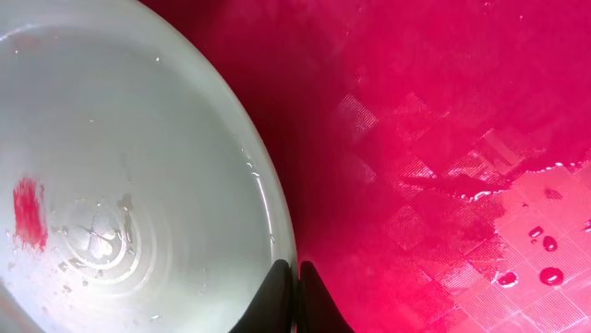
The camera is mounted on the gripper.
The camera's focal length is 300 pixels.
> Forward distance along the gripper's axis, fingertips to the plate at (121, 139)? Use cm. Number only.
3.6
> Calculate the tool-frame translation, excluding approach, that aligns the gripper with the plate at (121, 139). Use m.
left 0.066 and up 0.033
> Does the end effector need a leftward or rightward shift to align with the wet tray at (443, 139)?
right
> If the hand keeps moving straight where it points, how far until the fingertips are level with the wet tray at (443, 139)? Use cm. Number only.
1.4
